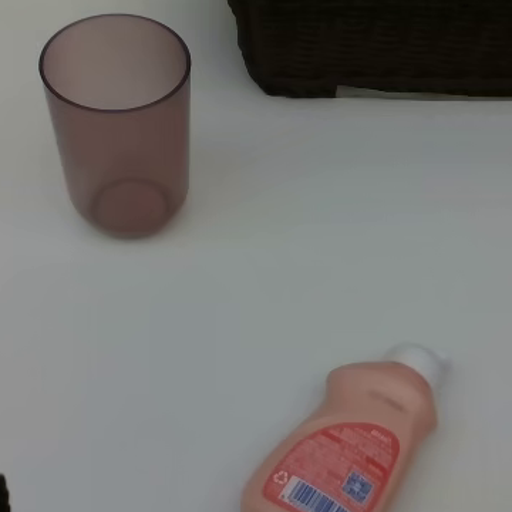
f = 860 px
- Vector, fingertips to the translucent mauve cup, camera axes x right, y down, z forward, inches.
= [-2.7, -5.5, 12.3]
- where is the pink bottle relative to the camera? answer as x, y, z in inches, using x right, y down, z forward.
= [1.1, 3.4, 13.9]
